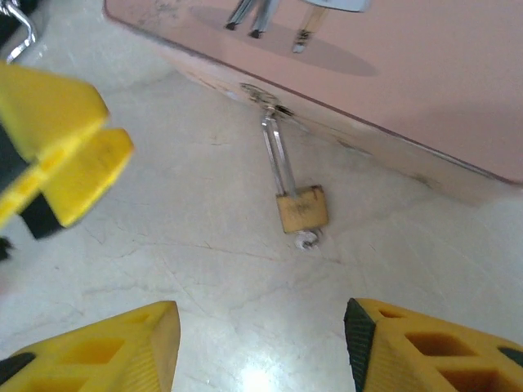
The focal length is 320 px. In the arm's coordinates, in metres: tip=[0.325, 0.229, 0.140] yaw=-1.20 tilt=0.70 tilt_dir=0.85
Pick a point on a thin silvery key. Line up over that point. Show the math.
Thin silvery key: pixel (315, 18)
Going straight down, the gripper lands at: (332, 277)
Error right in the picture ≈ 0.013 m (measured parallel to the ground, though from here the point appears left of the landing spot)
Error up in the picture ≈ 0.118 m
Picture right, in the arm's axes = (cos(yaw), sin(yaw)) = (cos(-1.20), sin(-1.20)) = (0.362, -0.932)
Picture up, in the arm's axes = (-sin(yaw), cos(yaw)) = (0.932, 0.362)
Move = error right · picture right + error up · picture up = 0.013 · (0.362, -0.932) + 0.118 · (0.932, 0.362) = (0.115, 0.031) m
Goal = tip + move = (0.325, 0.229) + (0.115, 0.031) = (0.440, 0.260) m
Distance to move = √(0.115² + 0.031²) = 0.119 m
Lined up before the move (within 0.02 m)? 0.119 ≥ 0.02, so no
